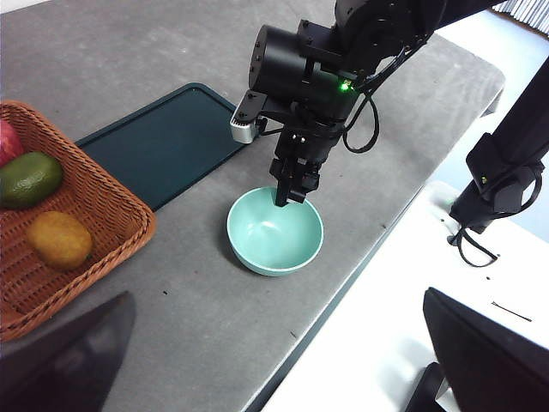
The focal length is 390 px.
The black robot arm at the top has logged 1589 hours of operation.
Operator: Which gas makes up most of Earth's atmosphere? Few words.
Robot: Nitrogen
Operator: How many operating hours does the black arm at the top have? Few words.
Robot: 1589 hours
Operator: distance from camera to the green fruit seen at (28, 179)?
Robot: About 17.9 inches
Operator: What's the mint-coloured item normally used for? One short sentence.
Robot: It's normally used to hold food.
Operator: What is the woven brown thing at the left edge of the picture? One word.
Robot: Basket
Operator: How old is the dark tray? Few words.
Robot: Can't tell from the photo.
